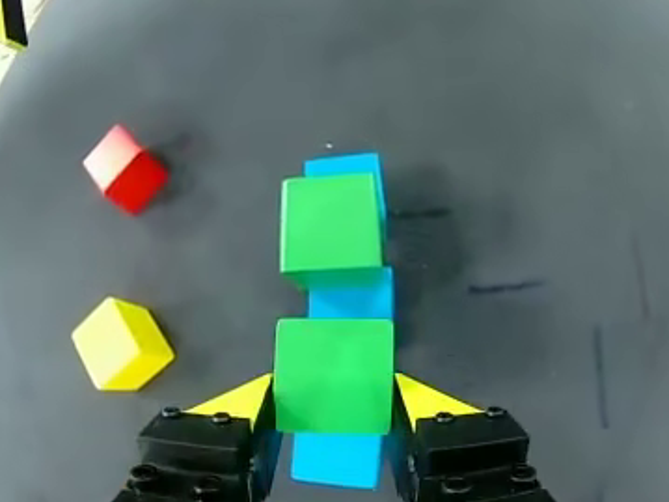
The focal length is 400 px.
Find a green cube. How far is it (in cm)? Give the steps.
Pixel: (332, 362)
Opposite edges: (274, 376), (392, 376)
Apparent span = 392 - 274 = 118 px
Actual span ~ 2.7 cm
Distance = focal length * actual span / apparent span = 400 * 2.7 / 118 = 9.2 cm
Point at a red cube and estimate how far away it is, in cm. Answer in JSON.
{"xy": [122, 167], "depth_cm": 16.8}
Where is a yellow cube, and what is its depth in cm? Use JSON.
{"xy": [122, 344], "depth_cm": 13.8}
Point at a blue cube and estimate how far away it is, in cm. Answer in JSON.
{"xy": [328, 460], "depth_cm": 11.9}
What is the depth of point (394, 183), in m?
0.18
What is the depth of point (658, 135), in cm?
17.8
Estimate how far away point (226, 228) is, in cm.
18.3
